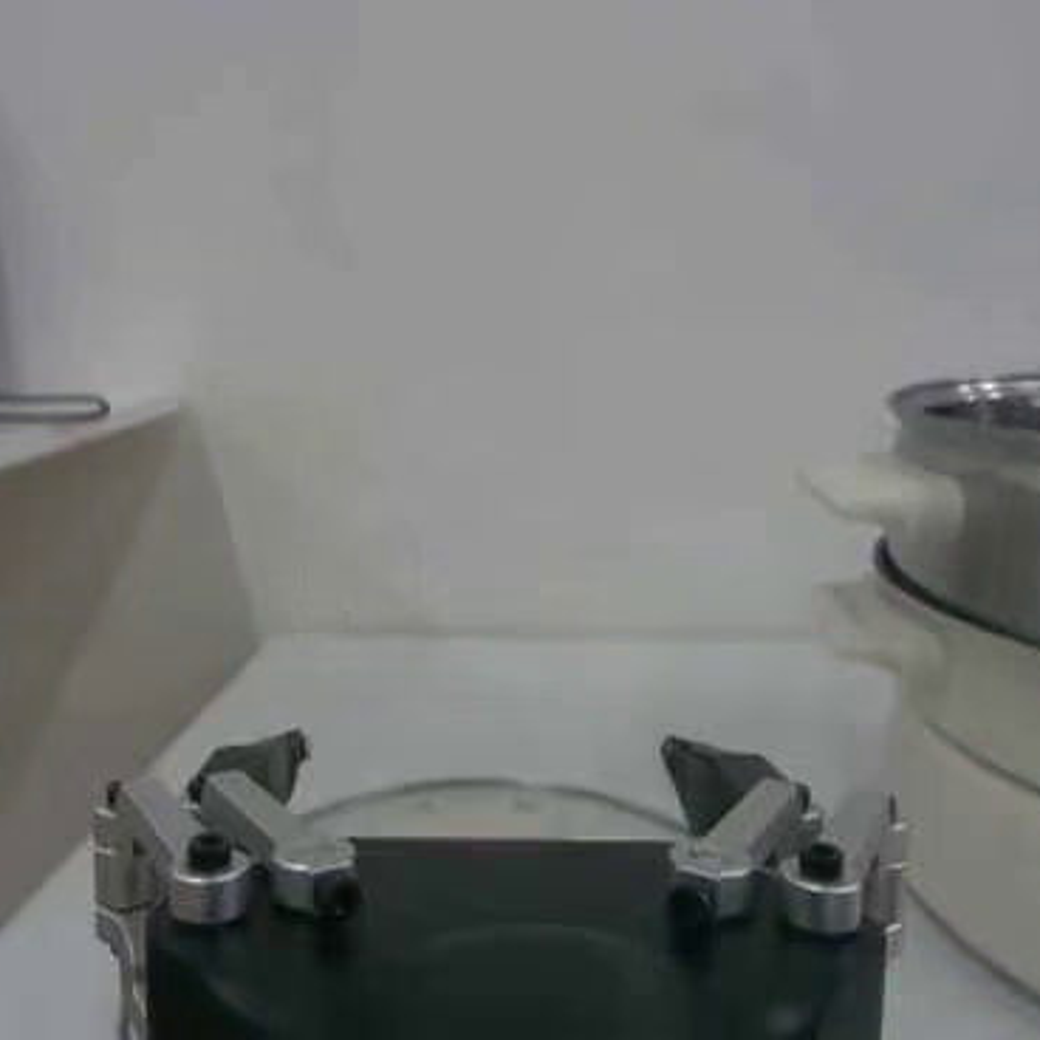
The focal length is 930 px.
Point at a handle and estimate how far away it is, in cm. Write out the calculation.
Pixel: (880, 490)
Endpoints: (820, 469), (961, 521)
Size in the image = √((961 - 820)² + (521 - 469)²) = 150 px
True size ≈ 6.1 cm
Depth = focal length × true size / size in the image = 930 × 6.1 / 150 = 37.8 cm
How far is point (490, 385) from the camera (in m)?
0.716
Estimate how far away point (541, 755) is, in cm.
56.7
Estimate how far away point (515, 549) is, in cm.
74.1
